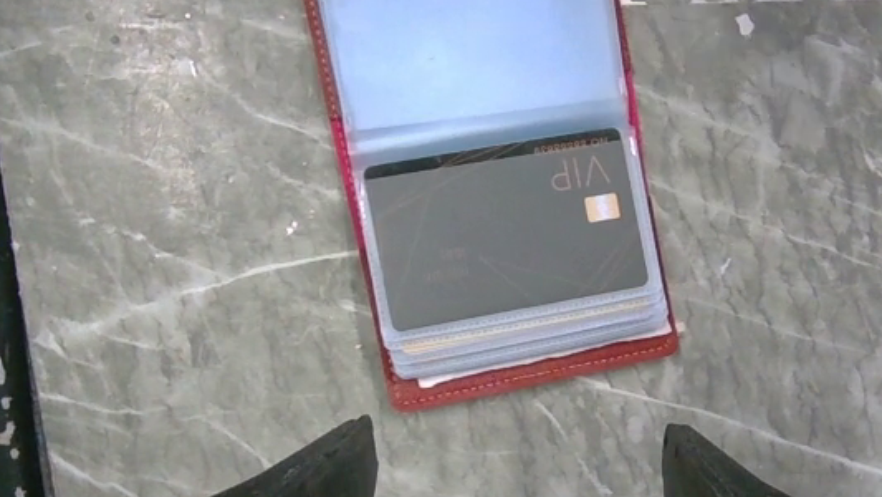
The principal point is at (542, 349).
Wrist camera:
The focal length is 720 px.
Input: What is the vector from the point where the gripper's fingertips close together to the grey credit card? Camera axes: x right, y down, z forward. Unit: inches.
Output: (-0.2, -2.2, 3.3)
